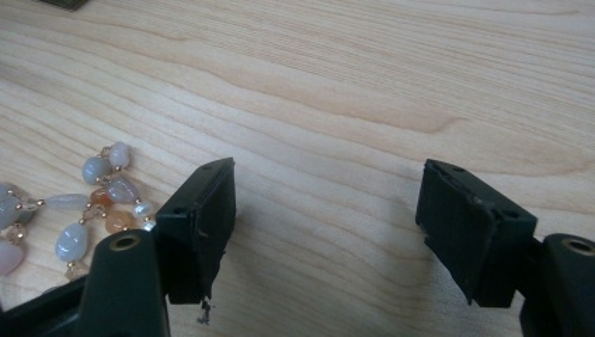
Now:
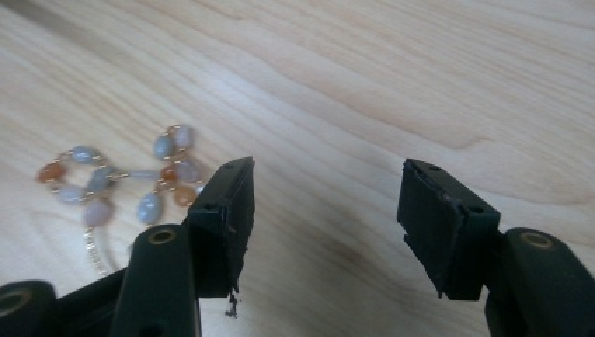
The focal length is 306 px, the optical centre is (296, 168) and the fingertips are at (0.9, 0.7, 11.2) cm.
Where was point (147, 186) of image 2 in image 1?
[71, 217]
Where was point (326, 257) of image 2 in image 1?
[300, 273]
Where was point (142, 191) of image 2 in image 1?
[64, 224]
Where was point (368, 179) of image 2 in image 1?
[339, 175]
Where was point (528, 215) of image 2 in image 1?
[528, 190]
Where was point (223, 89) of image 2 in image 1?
[168, 104]
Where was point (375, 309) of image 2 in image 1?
[370, 328]
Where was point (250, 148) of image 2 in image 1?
[199, 160]
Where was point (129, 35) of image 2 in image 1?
[64, 66]
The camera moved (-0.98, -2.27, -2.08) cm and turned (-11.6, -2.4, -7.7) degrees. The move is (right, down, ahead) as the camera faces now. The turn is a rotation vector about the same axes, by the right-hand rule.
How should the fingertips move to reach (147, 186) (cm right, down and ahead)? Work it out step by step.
In image 1: (71, 217)
Lens distortion: small
Without the rotation = (71, 217) rotated by (11.6, 2.4, 7.7) degrees = (90, 126)
Disparity in y = 126 - 186 = -60 px
Pixels from centre = 126 - 168 = -42 px
Depth = (focal length * move down - pixels from centre * move ahead) / disparity = (306 * (-2.27) - (-42) * (-2.08)) / (-60) = (-694.62 - 87.36) / (-60) = -781.98 / (-60) = 13.0 cm
Right of the camera = (x - centre x) * depth / focal length = (147 - 296) * 13.0 / 306 = -6.3 cm
Down from the camera = (y - centre y) * depth / focal length = (186 - 168) * 13.0 / 306 = 0.8 cm
Offset = (right, down, depth) - fingertips = (-6.3, 0.8, 13.0) - (0.9, 0.7, 11.2) = (-7.2, 0.1, 1.8) cm
Between the fingers? no
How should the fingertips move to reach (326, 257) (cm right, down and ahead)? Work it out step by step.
In image 1: (300, 273)
Lens distortion: small
Without the rotation = (300, 273) rotated by (11.6, 2.4, 7.7) degrees = (303, 208)
Disparity in y = 208 - 257 = -49 px
Pixels from centre = 208 - 168 = 40 px
Depth = (focal length * move down - pixels from centre * move ahead) / disparity = (306 * (-2.27) - 40 * (-2.08)) / (-49) = (-694.62 - (-83.2)) / (-49) = -611.42 / (-49) = 12.5 cm
Right of the camera = (x - centre x) * depth / focal length = (326 - 296) * 12.5 / 306 = 1.2 cm
Down from the camera = (y - centre y) * depth / focal length = (257 - 168) * 12.5 / 306 = 3.6 cm
Offset = (right, down, depth) - fingertips = (1.2, 3.6, 12.5) - (0.9, 0.7, 11.2) = (0.3, 2.9, 1.3) cm
Between the fingers? no
